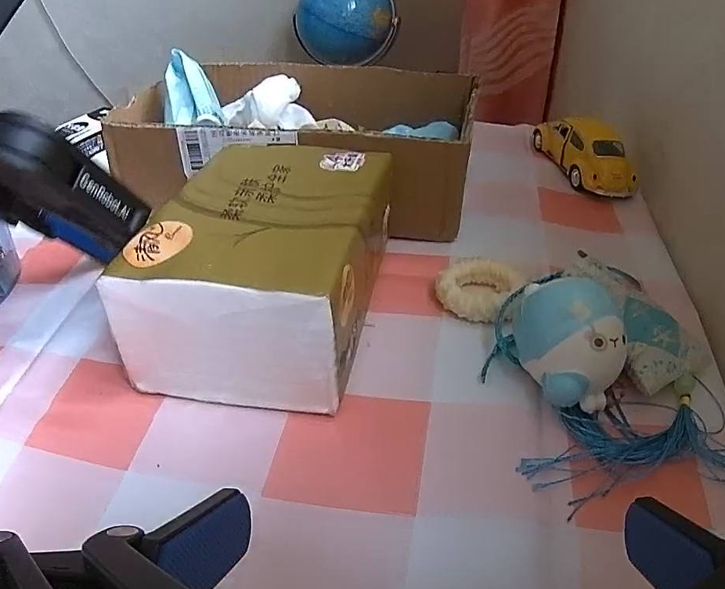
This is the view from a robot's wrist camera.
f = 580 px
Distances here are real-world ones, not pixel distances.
The spot at pixel <564, 543> and the spot at pixel <236, 381> are 14 cm apart.
The spot at pixel <486, 484> and the spot at pixel <201, 421> are 12 cm apart.
The spot at pixel <687, 86> and the spot at pixel <272, 199> are 28 cm apart.
Between the spot at pixel <564, 543> and the spot at pixel <687, 86>, the lens is nearest to the spot at pixel <564, 543>.
Comparing the spot at pixel <484, 337> with the spot at pixel <486, 484>, the object at greater depth is the spot at pixel <484, 337>.
The spot at pixel <272, 199> appears at a camera distance of 25 cm.
The z-distance from the camera to the spot at pixel <201, 421> is 23 cm.
The estimated depth of the spot at pixel <236, 381> from the camera is 22 cm.
